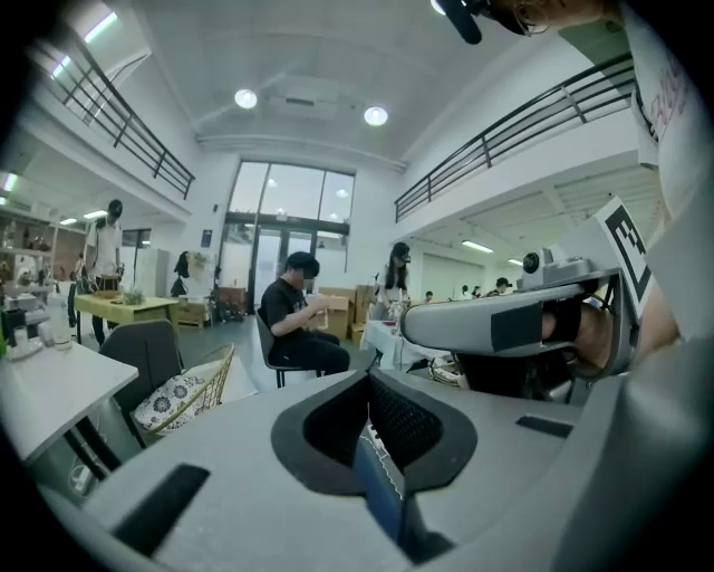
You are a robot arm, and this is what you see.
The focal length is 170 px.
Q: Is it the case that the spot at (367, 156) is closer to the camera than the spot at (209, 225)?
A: no
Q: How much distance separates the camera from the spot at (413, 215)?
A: 350 centimeters
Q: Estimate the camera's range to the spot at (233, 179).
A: 342 centimeters
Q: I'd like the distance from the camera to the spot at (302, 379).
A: 155 centimeters
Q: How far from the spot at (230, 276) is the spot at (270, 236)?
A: 145 centimeters
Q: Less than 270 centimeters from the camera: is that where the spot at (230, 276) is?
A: no
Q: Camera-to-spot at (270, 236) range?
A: 396 centimeters
